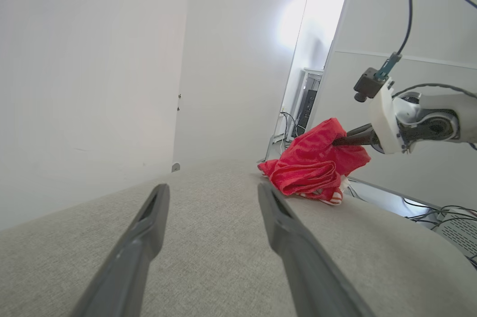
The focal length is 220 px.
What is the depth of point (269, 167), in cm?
41.9
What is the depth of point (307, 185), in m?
0.378
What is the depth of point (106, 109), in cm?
42.7
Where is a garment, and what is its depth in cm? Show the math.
Pixel: (313, 166)
Endpoints: (293, 139), (342, 191)
Size in pixels = sqrt((342 - 293)**2 + (191 - 139)**2) = 71 px
True size ~ 12.0 cm
Distance from the camera = focal length * true size / size in pixels = 220 * 12.0 / 71 = 37.2 cm
